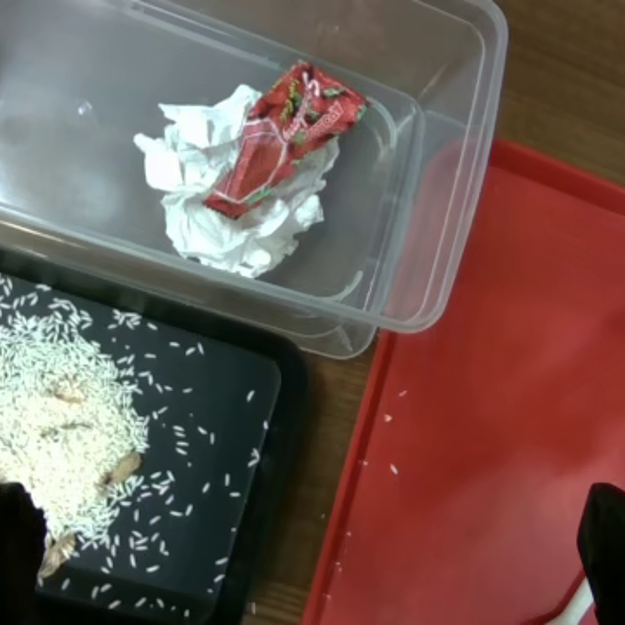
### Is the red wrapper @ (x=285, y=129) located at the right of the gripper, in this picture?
no

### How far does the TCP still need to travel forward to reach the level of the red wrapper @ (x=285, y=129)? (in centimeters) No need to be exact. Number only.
28

